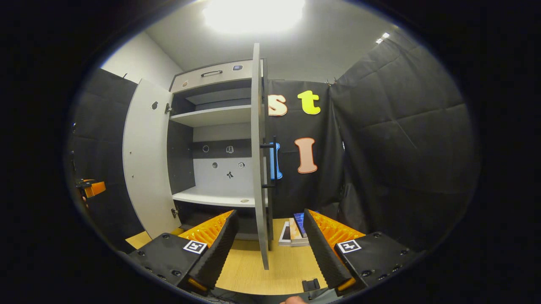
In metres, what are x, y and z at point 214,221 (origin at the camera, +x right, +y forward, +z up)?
(-0.058, 0.116, -0.078)

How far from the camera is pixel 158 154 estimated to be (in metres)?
0.445

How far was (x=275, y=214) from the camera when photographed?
1011 mm

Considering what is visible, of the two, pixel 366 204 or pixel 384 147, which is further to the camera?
pixel 366 204

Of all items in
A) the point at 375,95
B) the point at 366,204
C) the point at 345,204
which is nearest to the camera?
the point at 375,95

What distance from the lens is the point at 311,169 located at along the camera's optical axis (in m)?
1.010

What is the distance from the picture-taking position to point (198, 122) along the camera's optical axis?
2.082ft

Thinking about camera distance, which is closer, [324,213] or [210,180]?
[210,180]

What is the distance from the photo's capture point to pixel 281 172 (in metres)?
1.006

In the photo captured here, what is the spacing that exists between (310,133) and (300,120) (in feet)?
0.450

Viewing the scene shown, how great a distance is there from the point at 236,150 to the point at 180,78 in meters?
0.584

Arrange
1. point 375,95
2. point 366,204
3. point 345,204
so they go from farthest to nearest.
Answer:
point 345,204, point 366,204, point 375,95

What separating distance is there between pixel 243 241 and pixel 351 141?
101.7 cm

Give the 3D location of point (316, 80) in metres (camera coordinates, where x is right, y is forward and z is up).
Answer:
(0.414, 1.031, 0.781)

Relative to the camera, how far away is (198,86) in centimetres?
48.3

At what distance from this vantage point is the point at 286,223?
79.8 centimetres

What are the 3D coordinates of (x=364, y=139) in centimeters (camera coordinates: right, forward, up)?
(58.6, 71.2, 11.0)

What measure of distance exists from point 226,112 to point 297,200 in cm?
88.0

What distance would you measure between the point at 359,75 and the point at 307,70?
1.945 ft

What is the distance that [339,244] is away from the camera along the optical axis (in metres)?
0.065

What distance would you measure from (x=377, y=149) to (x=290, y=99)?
30.86 inches

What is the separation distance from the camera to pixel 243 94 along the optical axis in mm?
657

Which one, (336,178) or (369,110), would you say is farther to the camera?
(336,178)
